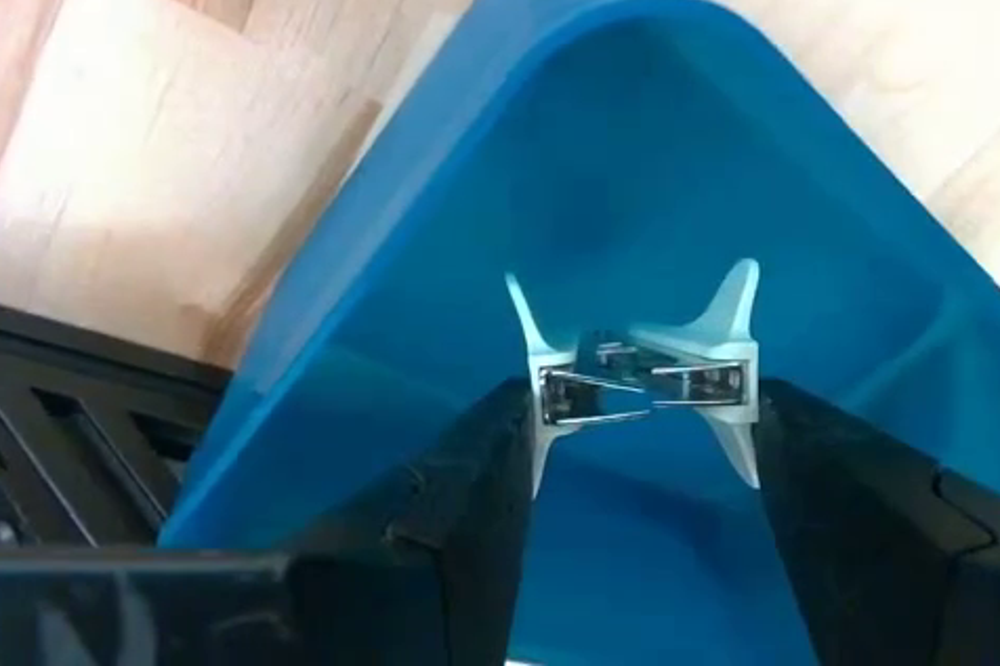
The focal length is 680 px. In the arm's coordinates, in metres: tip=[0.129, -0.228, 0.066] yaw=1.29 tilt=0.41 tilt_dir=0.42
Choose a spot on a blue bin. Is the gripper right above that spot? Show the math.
Blue bin: pixel (612, 150)
Where the gripper would land: (545, 209)
Error right in the picture ≈ 0.015 m
Error up in the picture ≈ 0.014 m
Picture right, in the arm's axes = (cos(yaw), sin(yaw)) = (cos(1.29), sin(1.29)) = (0.277, 0.961)
Picture up, in the arm's axes = (-sin(yaw), cos(yaw)) = (-0.961, 0.277)
Move = error right × picture right + error up × picture up = 0.015 × (0.277, 0.961) + 0.014 × (-0.961, 0.277) = (-0.009, 0.018) m
Goal = tip + move = (0.129, -0.228) + (-0.009, 0.018) = (0.120, -0.210) m
Distance to move = √((-0.009)² + 0.018²) = 0.02012 m
Lined up (within 0.02 m)? 0.02012 ≥ 0.02, so no
